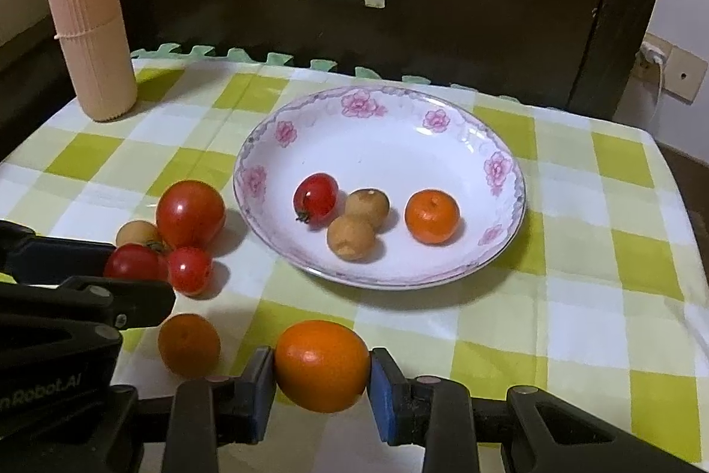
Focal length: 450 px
camera-frame move from the large tomato located at (189, 212) to the cherry tomato located at (190, 269): 3 millimeters to the right, 32 millimeters down and 6 millimeters back
the on-screen vertical direction for getting the small red tomato located at (315, 197) to the cherry tomato located at (190, 269) is down
In this photo, the way the large tomato located at (189, 212) must go, left or right, to reach the small red tomato located at (315, 197) is right.
With respect to the small red tomato located at (315, 197), the small mandarin located at (432, 215) is positioned to the right in the frame.
